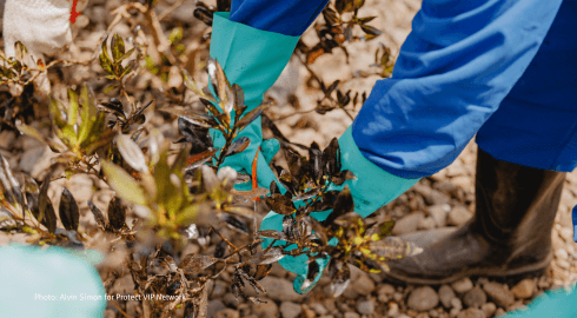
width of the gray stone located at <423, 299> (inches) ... 1.7
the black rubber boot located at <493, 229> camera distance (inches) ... 35.2
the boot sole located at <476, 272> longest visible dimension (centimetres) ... 29.7
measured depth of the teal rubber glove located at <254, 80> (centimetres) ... 68.5
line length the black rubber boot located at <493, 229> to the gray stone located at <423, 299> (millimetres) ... 176
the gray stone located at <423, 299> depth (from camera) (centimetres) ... 90.0
